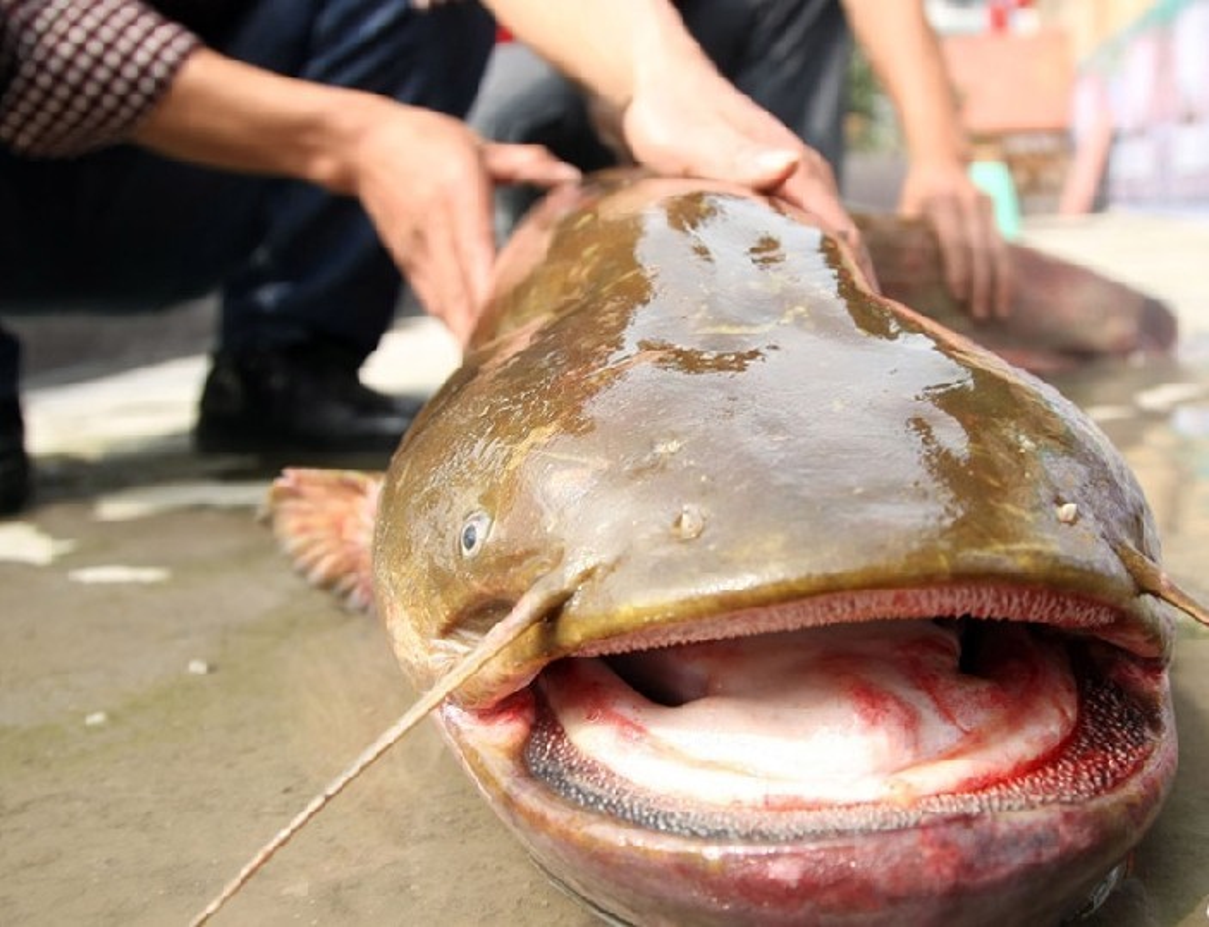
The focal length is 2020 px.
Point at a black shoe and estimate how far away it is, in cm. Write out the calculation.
Location: (296, 406)
Endpoints: (202, 399), (415, 413)
Span in the image = sqrt((415 - 202)**2 + (413 - 399)**2) = 213 px
Physical span ~ 22.0 cm
Depth = focal length * physical span / span in the image = 2020 * 22.0 / 213 = 208.6 cm
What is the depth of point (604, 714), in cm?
101.9
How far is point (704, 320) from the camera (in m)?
1.14
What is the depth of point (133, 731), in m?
1.27
